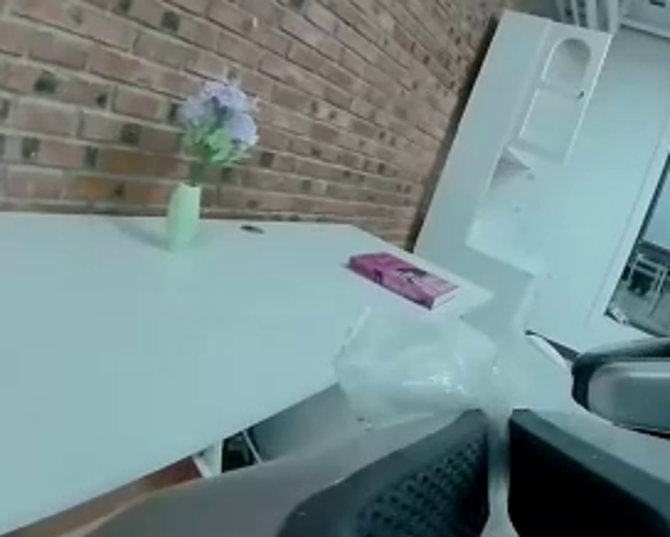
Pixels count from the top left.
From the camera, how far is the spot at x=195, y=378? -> That's 47.6cm.
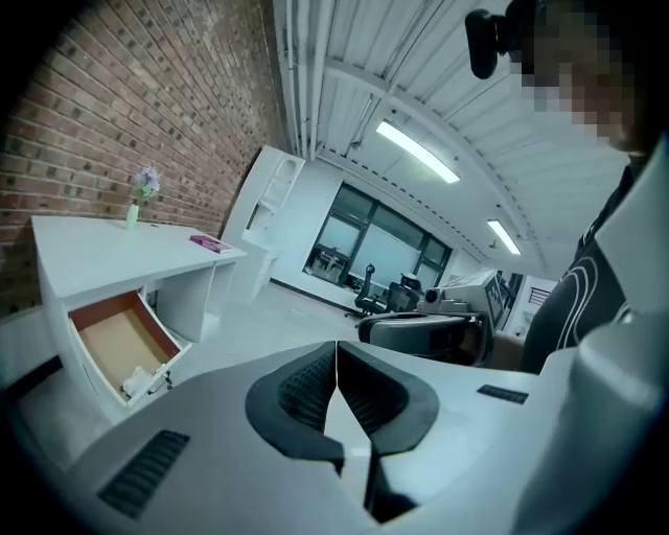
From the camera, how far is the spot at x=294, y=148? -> That's 261.3cm.
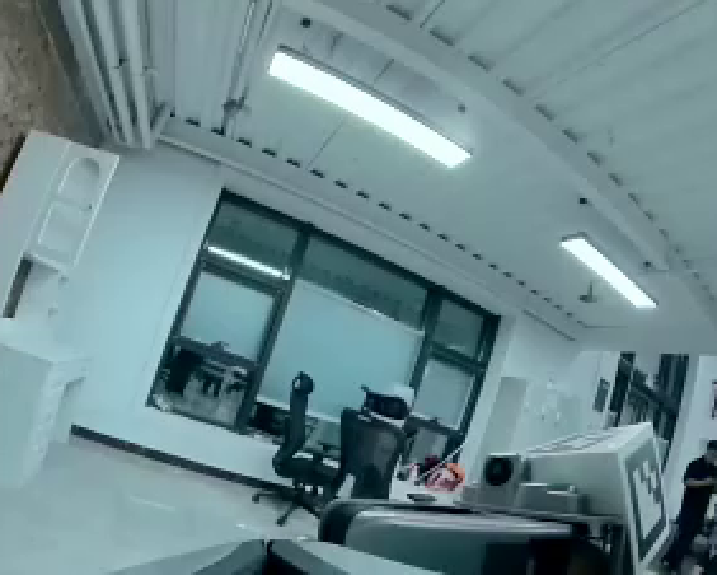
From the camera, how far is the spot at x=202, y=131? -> That's 328.9cm.
